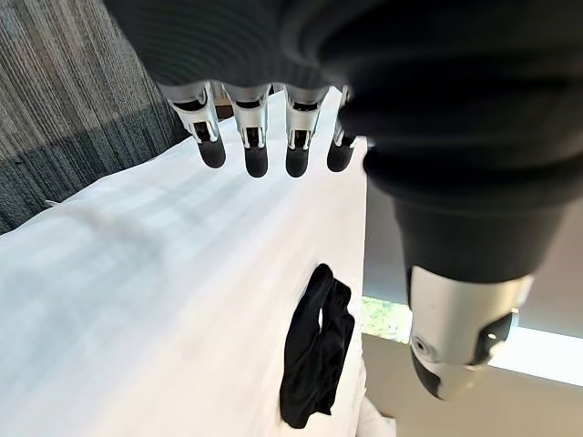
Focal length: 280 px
1. Does the spot at (5, 192) appear deeper in the image than the spot at (123, 232)?
A) Yes
B) No
A)
2. Tell me which of the spot at (292, 211) and the spot at (27, 75) sits nearer to the lens.
A) the spot at (27, 75)
B) the spot at (292, 211)
B)
3. Where along the depth axis is the spot at (444, 38), counting from the camera?
A) 18.6 centimetres
B) 11.4 centimetres
C) 7.0 centimetres
D) 4.3 centimetres
D)
4. how far away is the spot at (27, 75) from the spot at (24, 233)
A) 8.0 centimetres
B) 23.5 centimetres
C) 13.7 centimetres
D) 40.4 centimetres
D)
5. What's the range from the camera to the spot at (24, 233)?
A) 63.1 centimetres
B) 30.4 centimetres
B)
